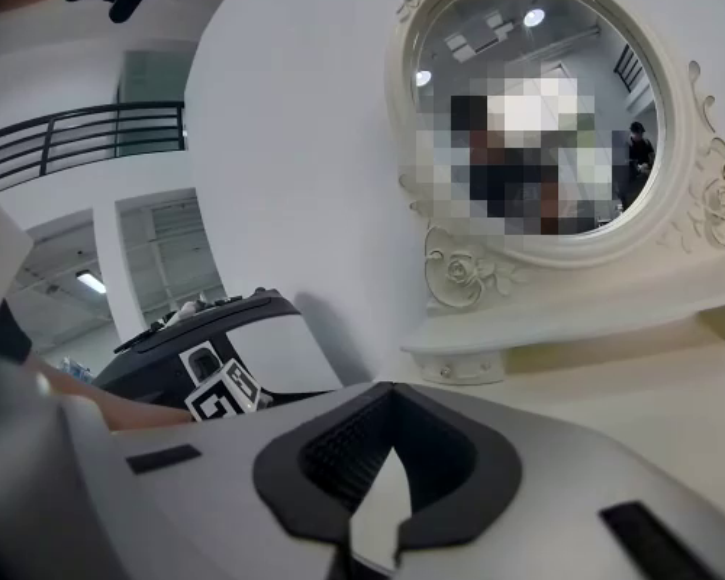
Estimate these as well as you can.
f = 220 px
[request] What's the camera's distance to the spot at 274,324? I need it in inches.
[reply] roughly 22.8 inches
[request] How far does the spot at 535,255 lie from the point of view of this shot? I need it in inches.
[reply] roughly 11.7 inches
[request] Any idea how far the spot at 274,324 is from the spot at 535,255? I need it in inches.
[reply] roughly 24.1 inches
